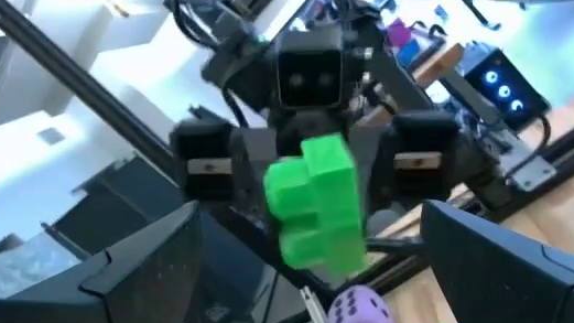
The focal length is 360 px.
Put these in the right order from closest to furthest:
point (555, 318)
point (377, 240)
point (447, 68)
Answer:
point (555, 318), point (377, 240), point (447, 68)

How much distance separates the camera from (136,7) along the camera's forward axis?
3.952 metres

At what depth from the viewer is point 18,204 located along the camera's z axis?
3.343m

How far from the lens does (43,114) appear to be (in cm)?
419.4

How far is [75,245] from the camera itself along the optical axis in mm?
2529

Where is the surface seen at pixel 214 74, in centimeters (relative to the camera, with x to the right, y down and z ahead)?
(-6.1, -7.3, 30.1)

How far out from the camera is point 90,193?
284.7cm

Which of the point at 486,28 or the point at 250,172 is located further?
the point at 486,28

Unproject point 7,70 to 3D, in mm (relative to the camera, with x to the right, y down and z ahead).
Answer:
(-2671, -872, 3367)

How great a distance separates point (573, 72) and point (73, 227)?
11.415 feet

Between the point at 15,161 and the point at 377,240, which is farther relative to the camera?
the point at 15,161

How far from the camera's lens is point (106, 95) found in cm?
60.3

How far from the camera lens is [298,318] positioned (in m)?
0.800

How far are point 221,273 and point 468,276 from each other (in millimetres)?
3287

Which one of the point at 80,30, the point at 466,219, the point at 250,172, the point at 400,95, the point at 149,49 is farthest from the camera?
the point at 149,49

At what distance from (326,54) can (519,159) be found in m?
0.502

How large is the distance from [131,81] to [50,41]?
12.806 feet

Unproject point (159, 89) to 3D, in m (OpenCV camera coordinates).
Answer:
(-1.502, -0.842, 4.194)

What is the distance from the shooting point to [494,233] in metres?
0.081

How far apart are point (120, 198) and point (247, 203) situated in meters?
3.074

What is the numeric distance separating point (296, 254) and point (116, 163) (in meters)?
4.653

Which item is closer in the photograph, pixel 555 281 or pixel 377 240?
pixel 555 281

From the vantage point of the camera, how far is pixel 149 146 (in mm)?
609
